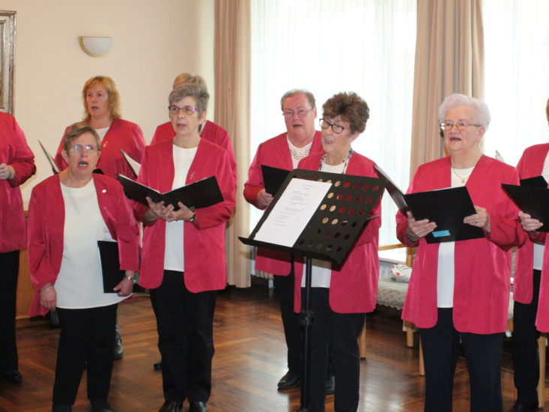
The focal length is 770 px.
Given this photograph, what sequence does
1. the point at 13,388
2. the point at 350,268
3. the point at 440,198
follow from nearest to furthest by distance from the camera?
the point at 440,198 < the point at 350,268 < the point at 13,388

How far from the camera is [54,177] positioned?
3704mm

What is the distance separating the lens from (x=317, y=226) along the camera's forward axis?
2743 mm

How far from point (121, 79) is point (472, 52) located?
3.52 meters

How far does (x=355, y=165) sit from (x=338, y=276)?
0.50 metres

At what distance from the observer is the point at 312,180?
9.59ft

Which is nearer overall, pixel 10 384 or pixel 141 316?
pixel 10 384

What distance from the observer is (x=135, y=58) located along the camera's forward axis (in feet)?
23.9

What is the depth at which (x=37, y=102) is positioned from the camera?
6758 millimetres

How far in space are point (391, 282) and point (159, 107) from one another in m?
3.26

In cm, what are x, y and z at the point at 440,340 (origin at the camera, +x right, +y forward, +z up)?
(64, 294, -52)

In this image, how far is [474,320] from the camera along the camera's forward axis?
284 cm

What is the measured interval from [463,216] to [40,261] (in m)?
1.99

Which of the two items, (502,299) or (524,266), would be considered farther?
(524,266)

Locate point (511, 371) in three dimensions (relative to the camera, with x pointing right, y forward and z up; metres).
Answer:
(1.46, 4.68, -1.03)

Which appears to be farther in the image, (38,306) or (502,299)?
(38,306)

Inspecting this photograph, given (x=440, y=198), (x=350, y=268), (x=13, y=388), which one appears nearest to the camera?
(x=440, y=198)

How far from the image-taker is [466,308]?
2850mm

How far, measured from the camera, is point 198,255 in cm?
360

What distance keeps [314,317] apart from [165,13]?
4785mm

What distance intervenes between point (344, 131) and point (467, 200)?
2.98 feet

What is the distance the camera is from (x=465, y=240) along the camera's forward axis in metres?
2.84

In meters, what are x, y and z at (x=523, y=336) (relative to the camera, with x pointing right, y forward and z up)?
(1.20, 3.64, -0.63)
